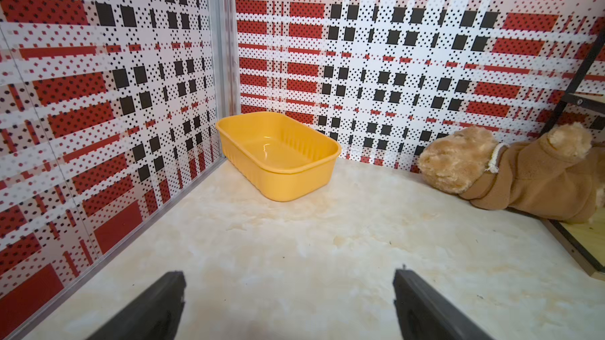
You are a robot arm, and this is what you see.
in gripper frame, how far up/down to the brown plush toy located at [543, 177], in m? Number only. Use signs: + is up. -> -0.078
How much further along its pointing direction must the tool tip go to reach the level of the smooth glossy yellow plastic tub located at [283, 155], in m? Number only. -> 0.384
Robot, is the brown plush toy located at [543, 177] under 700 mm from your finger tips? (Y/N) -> Y.
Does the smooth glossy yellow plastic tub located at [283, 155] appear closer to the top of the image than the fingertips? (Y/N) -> Y.
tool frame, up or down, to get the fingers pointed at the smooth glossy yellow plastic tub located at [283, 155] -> down
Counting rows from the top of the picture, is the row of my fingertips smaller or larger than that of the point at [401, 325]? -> Smaller.
